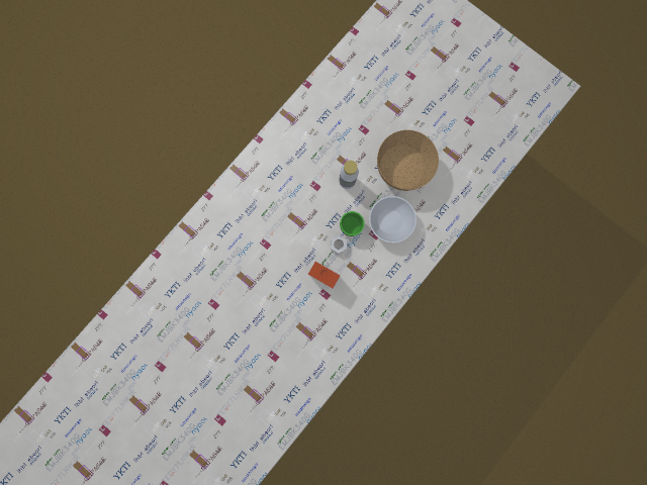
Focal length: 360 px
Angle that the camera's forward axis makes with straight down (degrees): 6
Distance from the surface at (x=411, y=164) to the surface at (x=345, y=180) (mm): 196
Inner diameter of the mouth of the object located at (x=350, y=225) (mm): 52
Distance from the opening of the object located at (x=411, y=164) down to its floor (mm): 59
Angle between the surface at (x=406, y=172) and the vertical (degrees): 90
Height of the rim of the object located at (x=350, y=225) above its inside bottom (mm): 38
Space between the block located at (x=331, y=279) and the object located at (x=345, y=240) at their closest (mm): 45
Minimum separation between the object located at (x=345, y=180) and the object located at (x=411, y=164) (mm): 50
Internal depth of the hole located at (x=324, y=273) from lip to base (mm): 6
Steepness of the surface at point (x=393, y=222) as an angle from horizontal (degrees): 0
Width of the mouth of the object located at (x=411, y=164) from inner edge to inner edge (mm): 143
